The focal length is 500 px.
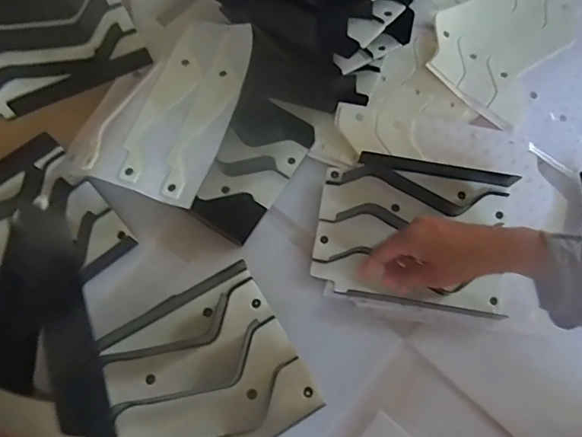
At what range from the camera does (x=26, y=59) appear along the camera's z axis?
742mm

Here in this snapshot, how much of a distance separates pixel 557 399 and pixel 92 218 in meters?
0.638

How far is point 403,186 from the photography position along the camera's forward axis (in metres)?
0.671

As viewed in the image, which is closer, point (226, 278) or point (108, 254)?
point (226, 278)

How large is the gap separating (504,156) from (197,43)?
46.1cm

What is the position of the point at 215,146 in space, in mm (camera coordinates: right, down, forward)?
(-98, -94, 658)

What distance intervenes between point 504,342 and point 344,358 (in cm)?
20.9

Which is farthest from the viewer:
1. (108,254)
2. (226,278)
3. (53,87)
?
(53,87)

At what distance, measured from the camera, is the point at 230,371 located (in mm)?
564

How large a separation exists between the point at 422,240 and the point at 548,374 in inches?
12.85

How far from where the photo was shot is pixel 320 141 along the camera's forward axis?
0.707m

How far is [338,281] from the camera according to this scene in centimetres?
64.8

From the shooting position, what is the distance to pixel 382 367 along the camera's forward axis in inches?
24.95

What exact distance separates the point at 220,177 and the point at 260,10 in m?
0.228

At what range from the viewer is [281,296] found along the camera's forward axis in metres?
0.652

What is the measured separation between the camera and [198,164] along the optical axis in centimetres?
64.3

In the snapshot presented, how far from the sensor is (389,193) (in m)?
0.674

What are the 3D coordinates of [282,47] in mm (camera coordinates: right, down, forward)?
(-11, -228, 663)

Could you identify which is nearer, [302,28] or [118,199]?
[302,28]

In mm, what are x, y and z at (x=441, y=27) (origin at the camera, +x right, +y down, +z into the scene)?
(232, -294, 750)

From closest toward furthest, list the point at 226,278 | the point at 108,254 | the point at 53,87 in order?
the point at 226,278 < the point at 108,254 < the point at 53,87

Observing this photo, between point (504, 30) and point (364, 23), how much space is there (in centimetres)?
28.1

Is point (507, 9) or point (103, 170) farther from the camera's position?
point (507, 9)
